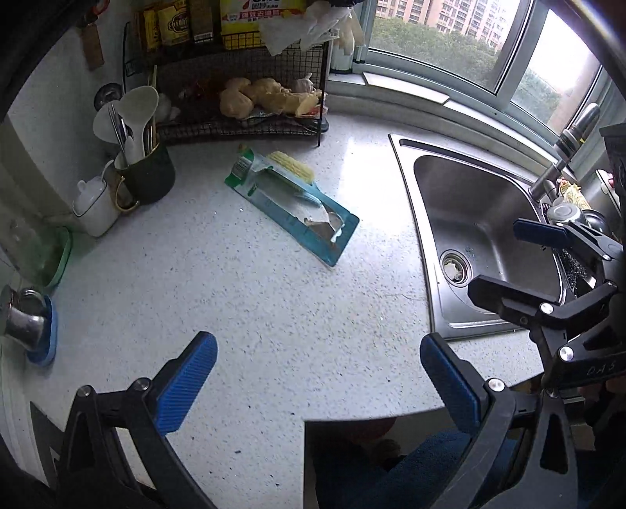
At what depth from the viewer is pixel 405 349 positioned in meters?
0.25

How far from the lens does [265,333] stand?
0.25 meters

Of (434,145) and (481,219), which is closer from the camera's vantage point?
(434,145)

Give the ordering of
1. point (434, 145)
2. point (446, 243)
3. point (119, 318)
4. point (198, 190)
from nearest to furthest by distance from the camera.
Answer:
1. point (119, 318)
2. point (198, 190)
3. point (434, 145)
4. point (446, 243)

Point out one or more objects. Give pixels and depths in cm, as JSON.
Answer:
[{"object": "torn teal plastic-and-card brush package", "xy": [291, 208], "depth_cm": 30.3}, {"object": "speckled white counter", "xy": [234, 298], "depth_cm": 26.0}]

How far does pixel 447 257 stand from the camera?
20.94 inches

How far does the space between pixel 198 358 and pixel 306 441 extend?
0.20 meters

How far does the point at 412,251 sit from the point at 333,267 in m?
0.11

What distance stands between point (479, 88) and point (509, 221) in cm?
38.5

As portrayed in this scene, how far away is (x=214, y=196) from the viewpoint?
0.32 metres

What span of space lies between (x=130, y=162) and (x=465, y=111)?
0.70 m

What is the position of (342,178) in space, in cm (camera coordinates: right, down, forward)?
(3.9, -13.2, 35.6)

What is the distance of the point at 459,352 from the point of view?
250 mm

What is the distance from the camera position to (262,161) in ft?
1.06

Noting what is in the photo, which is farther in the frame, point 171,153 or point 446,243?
point 446,243

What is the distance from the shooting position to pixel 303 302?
266mm

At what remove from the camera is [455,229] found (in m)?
0.57

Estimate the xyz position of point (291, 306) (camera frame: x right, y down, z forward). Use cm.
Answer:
(-2.9, 4.8, 26.3)
